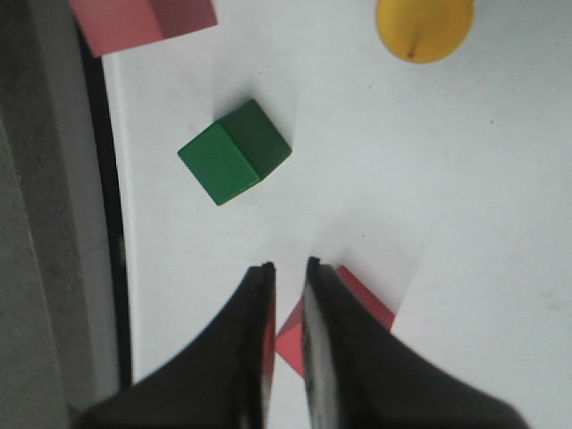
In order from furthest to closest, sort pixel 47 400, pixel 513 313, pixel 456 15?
pixel 47 400
pixel 513 313
pixel 456 15

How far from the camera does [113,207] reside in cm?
42.2

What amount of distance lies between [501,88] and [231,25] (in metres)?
0.17

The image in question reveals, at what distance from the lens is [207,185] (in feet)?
0.99

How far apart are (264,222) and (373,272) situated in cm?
9.6

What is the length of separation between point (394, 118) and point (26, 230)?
0.30 metres

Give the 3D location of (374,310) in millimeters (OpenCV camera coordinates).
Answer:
(65, 87, 330)

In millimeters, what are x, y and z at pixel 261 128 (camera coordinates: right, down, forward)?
(-17, -45, 297)

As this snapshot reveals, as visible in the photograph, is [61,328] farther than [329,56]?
Yes

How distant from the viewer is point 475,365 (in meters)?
0.33

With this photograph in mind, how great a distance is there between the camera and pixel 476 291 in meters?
0.30

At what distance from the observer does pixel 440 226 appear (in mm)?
290

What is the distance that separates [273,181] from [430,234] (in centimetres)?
12.0

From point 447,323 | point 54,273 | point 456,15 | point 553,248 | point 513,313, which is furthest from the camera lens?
point 54,273

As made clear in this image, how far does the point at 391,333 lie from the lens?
82mm

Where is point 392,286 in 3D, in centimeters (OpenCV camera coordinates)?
(8.0, 6.9, 33.1)

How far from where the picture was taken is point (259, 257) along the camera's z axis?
1.273ft

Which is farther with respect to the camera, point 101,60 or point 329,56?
point 101,60

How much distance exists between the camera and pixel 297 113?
0.30m

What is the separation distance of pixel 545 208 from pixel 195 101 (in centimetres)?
24.7

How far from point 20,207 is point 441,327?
335 millimetres

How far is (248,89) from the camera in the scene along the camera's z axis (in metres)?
0.31
